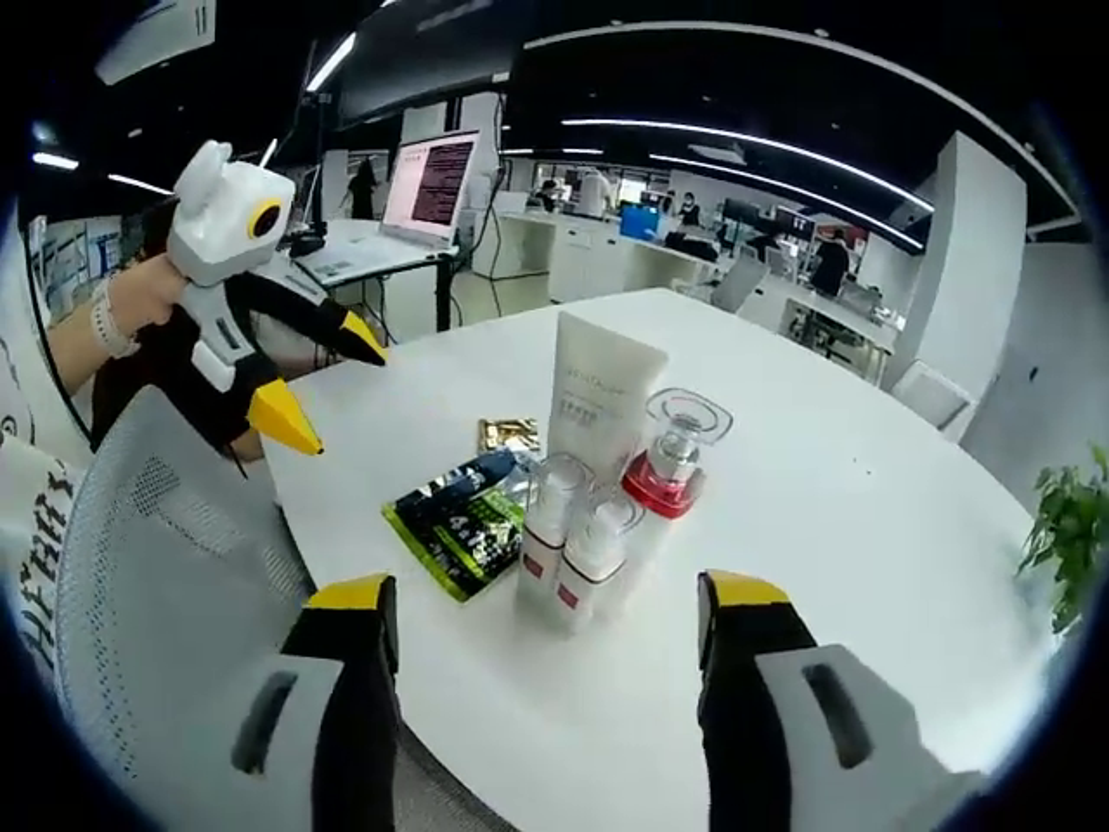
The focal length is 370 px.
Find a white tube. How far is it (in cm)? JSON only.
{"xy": [607, 373], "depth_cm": 17.4}
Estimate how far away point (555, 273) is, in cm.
294.0
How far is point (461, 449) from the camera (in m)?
0.369
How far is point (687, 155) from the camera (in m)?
4.065
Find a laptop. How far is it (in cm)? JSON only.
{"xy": [434, 169], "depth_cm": 58.6}
